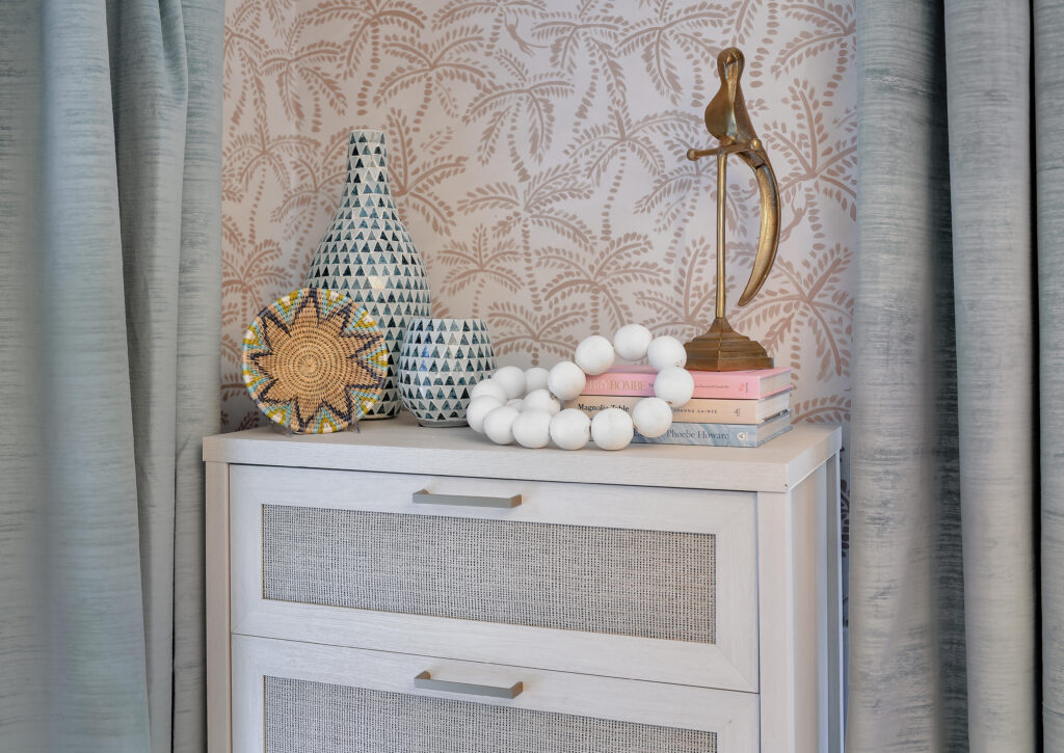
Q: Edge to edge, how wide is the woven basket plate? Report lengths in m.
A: approximately 0.19 m
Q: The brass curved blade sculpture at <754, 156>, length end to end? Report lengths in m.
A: approximately 0.42 m
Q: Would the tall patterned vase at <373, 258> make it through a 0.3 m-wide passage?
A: yes
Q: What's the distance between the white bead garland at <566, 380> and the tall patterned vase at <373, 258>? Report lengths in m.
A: approximately 0.39 m
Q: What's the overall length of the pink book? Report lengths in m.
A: approximately 0.25 m
